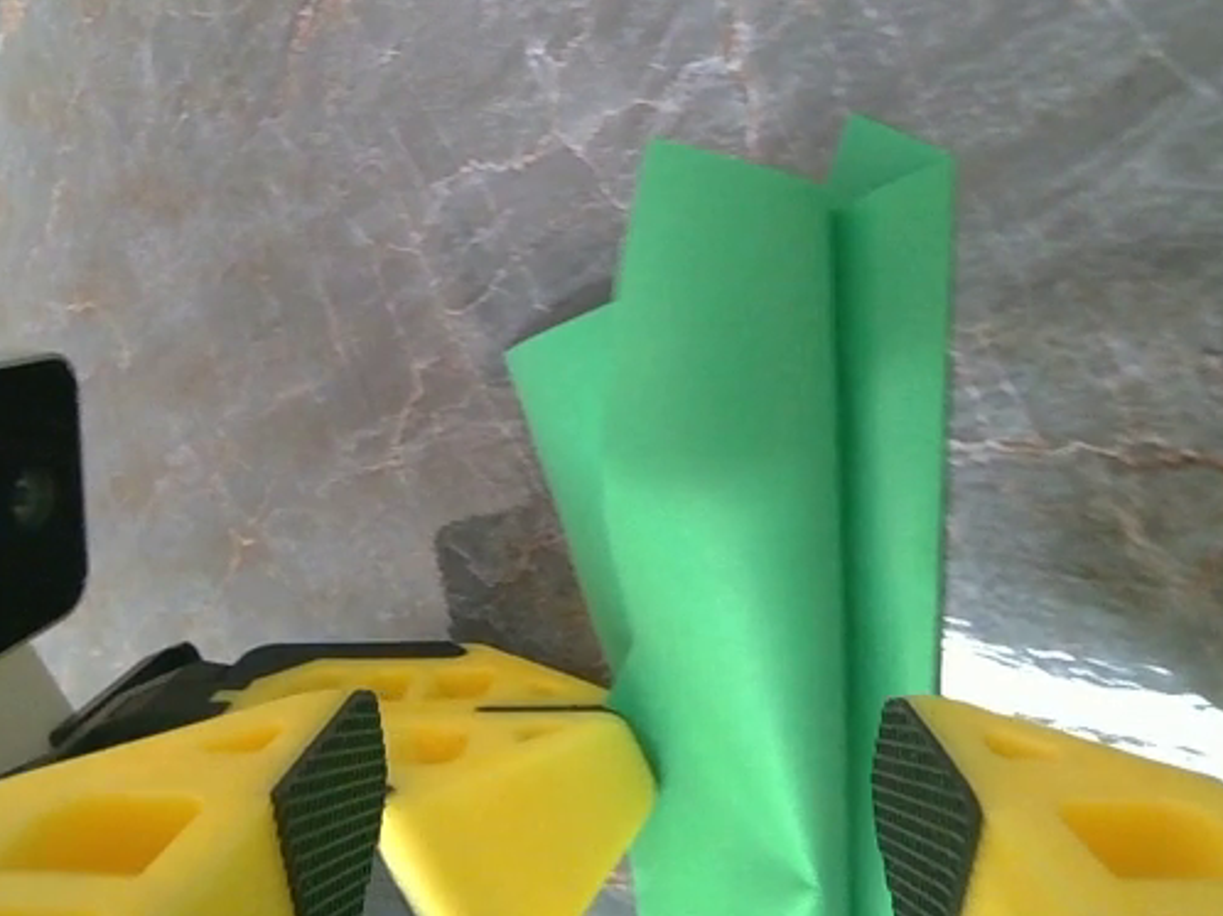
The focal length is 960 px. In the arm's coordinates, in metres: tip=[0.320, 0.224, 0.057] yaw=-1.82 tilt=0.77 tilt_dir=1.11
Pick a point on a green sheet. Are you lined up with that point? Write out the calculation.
Green sheet: pixel (740, 418)
Spot straight below the gripper: (782, 627)
Error right in the picture ≈ -0.004 m
Error up in the picture ≈ 0.026 m
Picture right, in the arm's axes = (cos(yaw), sin(yaw)) = (cos(-1.82), sin(-1.82)) = (-0.247, -0.969)
Picture up, in the arm's axes = (-sin(yaw), cos(yaw)) = (0.969, -0.247)
Move = error right * picture right + error up * picture up = -0.004 * (-0.247, -0.969) + 0.026 * (0.969, -0.247) = (0.026, -0.003) m
Goal = tip + move = (0.320, 0.224) + (0.026, -0.003) = (0.346, 0.221) m
Distance to move = sqrt(0.026^2 + (-0.003)^2) = 0.026 m
Lined up (within 0.02 m)? 0.026 >= 0.02, so no
